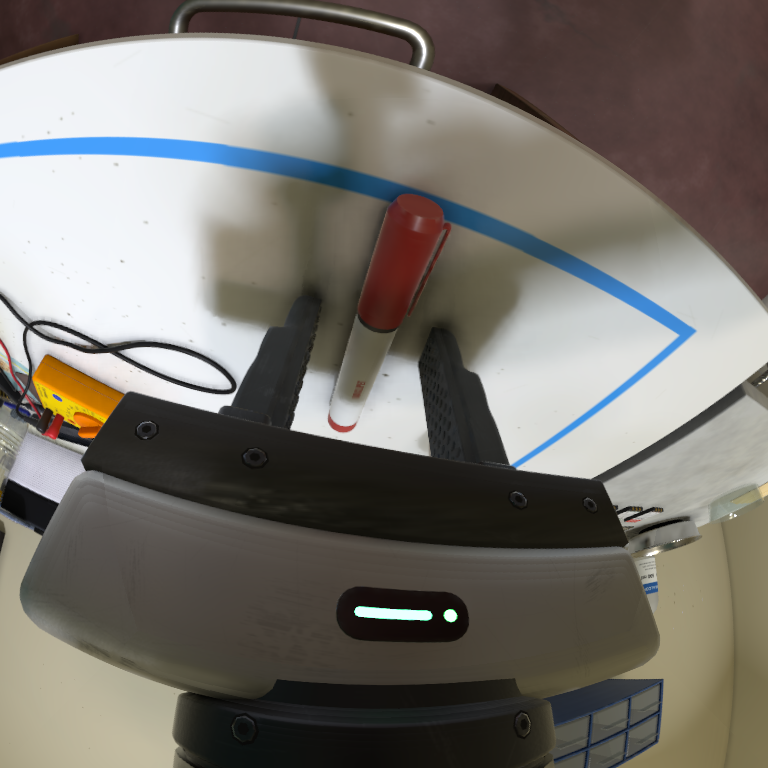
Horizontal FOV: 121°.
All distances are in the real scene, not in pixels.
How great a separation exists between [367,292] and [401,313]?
0.014 metres

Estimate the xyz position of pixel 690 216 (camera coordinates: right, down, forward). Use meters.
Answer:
(0.875, -0.478, 0.701)

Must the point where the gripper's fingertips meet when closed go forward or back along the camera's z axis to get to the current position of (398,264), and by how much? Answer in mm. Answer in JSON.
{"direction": "back", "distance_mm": 45}

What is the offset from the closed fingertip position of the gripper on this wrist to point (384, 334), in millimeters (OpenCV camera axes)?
(5, 3, -17)

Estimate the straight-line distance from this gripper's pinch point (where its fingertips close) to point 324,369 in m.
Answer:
0.043

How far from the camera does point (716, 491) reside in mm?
340

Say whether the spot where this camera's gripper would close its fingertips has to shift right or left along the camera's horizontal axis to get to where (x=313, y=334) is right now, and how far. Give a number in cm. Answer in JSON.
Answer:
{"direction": "left", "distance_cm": 2.2}

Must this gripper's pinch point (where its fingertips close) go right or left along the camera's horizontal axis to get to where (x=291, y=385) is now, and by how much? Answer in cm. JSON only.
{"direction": "left", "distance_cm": 2.0}

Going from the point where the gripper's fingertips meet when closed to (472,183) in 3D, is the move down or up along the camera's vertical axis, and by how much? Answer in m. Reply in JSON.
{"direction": "up", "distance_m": 0.040}

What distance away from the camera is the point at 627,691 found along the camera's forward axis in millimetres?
386

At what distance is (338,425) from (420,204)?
0.128 meters

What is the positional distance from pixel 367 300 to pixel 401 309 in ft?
0.040

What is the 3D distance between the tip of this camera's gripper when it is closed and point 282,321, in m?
0.041

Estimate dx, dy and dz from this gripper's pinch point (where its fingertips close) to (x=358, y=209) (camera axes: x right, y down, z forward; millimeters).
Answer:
(-3, -36, -41)

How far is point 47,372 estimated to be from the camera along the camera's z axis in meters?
0.185

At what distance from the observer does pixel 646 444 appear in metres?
0.229

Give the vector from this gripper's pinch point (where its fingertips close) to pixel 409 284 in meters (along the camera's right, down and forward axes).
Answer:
(0.013, -0.010, -0.037)

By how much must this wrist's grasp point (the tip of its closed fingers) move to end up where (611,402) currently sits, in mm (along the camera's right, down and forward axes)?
(140, 33, 36)

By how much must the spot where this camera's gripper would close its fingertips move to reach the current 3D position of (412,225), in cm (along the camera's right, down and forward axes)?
(1.3, -2.3, -5.6)

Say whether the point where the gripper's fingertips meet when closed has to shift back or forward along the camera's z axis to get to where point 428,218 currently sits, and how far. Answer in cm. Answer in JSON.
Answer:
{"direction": "back", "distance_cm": 5.6}
